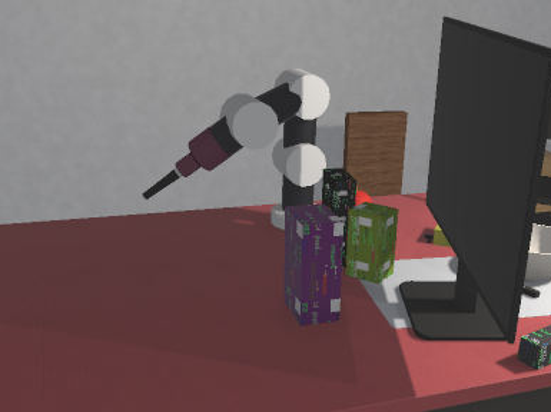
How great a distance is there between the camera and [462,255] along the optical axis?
1.139 meters

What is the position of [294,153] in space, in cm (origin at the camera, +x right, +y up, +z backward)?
(4.3, 11.1, -153.5)

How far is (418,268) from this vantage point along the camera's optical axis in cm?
139.2

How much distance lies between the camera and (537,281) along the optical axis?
1334mm

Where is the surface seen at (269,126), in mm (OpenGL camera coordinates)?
(-9, 155, -1414)

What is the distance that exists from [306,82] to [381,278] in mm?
451

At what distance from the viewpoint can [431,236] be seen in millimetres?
1559

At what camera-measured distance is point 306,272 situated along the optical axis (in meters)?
1.128

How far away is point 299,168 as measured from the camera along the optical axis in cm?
154.9

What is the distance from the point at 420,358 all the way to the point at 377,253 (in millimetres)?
289

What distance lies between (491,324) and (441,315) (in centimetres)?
8.5

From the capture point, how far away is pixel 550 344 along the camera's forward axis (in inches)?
40.00

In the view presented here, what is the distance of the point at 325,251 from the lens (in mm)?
1126

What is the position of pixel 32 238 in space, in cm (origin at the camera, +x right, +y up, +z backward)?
(-50.8, -7.1, -153.5)

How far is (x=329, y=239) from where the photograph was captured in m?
1.121

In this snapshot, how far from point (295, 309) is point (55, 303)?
414 mm
